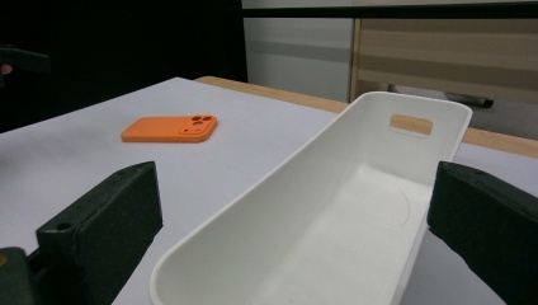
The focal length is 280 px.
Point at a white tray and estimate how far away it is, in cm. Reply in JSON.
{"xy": [312, 242], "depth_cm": 24.5}
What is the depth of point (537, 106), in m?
1.727
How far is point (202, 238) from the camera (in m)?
0.148
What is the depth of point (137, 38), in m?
1.123
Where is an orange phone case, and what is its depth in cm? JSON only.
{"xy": [190, 128], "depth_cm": 44.2}
